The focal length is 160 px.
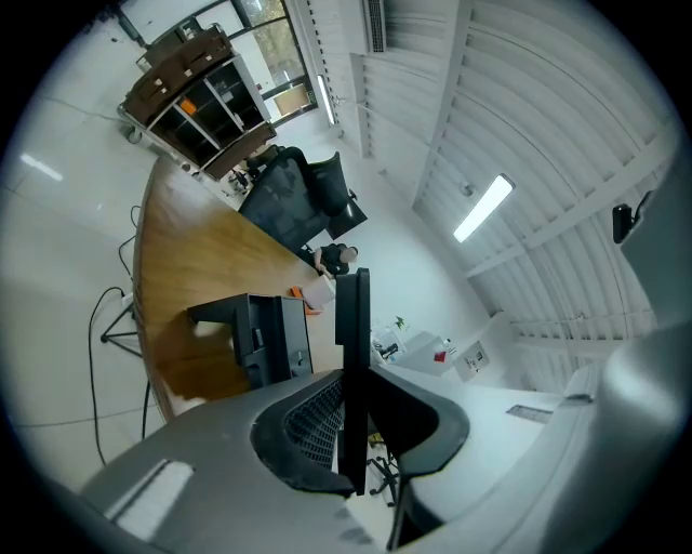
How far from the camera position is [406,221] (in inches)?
104.01

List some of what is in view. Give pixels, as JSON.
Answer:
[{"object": "table", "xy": [184, 269]}, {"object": "thin black strip", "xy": [353, 325]}, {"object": "dark telephone", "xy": [260, 341]}]

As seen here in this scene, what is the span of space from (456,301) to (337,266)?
73.76 inches

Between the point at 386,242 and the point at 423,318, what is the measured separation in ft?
4.251

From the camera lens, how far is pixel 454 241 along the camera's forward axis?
239.3cm

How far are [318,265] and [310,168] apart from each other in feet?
4.919

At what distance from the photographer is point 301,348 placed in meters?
0.184

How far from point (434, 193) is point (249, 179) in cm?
310.8

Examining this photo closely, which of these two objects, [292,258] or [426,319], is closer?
[292,258]

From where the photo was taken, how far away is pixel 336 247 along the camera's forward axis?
7.068 feet

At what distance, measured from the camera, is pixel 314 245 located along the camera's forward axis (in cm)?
260.5

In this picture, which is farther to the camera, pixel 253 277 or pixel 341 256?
pixel 341 256

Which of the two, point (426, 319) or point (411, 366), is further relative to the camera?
point (426, 319)

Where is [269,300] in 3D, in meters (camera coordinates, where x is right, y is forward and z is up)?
(-0.082, 0.159, -0.023)

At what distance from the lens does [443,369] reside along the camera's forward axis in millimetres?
1667

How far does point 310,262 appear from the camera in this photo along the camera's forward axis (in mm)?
2011

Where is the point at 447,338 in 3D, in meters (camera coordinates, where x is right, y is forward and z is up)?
(1.443, 2.112, -0.886)

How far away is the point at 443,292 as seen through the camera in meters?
2.287
